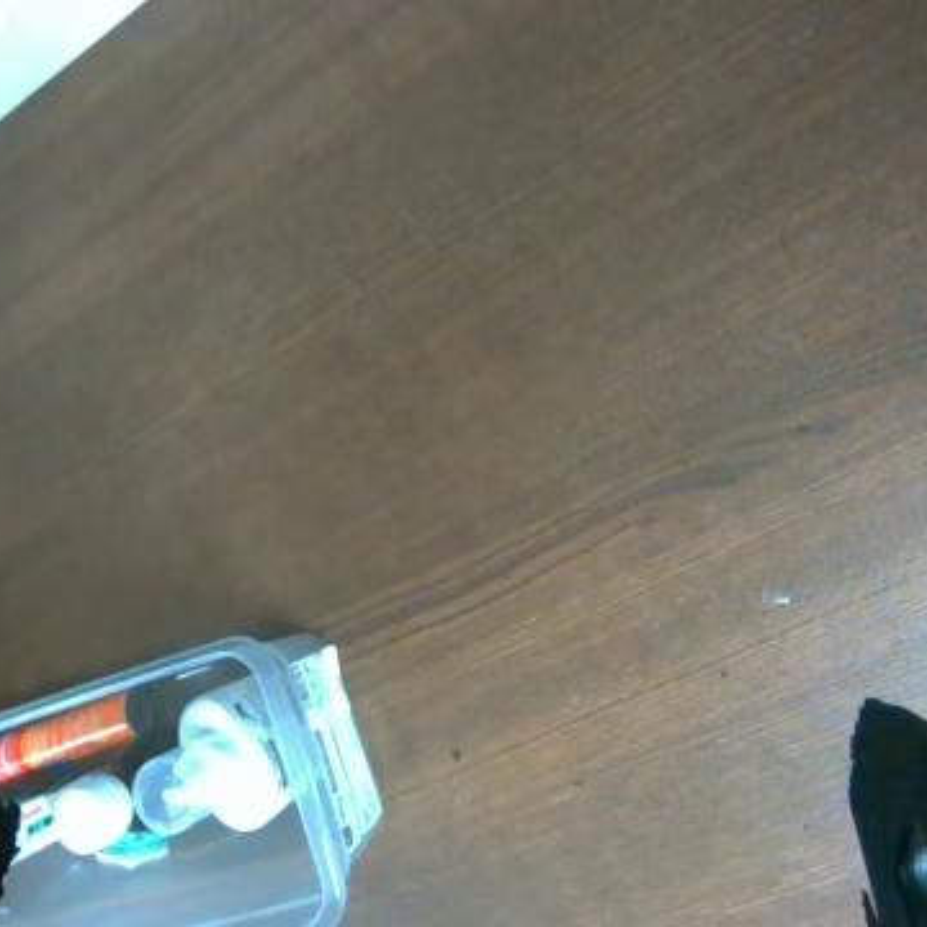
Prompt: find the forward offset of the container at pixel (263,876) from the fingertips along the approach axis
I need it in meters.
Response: approximately 0.256 m

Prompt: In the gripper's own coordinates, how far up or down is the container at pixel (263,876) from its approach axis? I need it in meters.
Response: 0.336 m down

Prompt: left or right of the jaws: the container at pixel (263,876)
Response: left

